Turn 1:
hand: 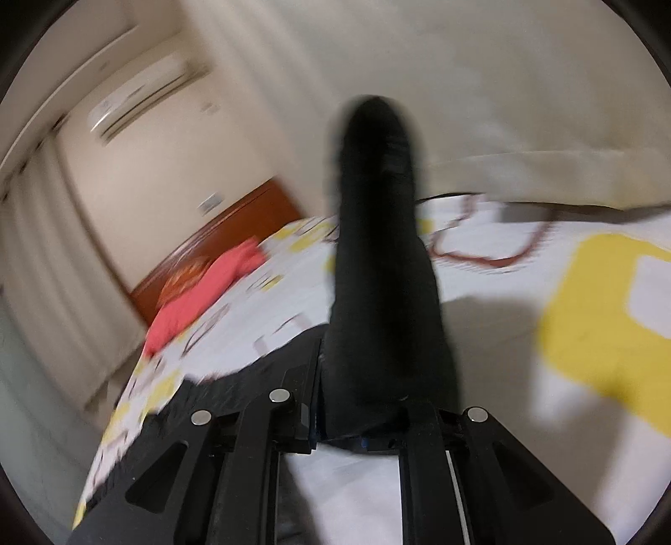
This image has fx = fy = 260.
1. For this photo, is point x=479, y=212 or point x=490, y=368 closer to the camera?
Point x=490, y=368 is closer to the camera.
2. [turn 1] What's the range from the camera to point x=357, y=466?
205 millimeters from the camera.
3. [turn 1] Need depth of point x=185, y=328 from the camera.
Roughly 1102 millimeters.
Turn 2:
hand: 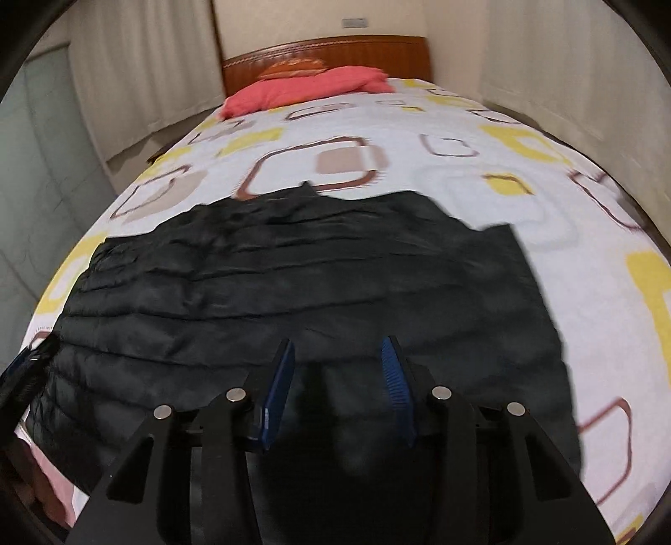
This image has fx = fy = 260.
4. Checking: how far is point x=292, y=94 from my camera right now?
972 millimeters or so.
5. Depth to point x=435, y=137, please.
I'd estimate 462 millimeters.
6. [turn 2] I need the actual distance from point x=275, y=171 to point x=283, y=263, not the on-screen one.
About 281 millimeters, straight-line.
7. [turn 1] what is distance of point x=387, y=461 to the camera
Close to 195 millimeters.
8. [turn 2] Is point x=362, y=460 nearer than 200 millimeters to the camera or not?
yes
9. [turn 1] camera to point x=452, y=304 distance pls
Roughly 319 millimeters.
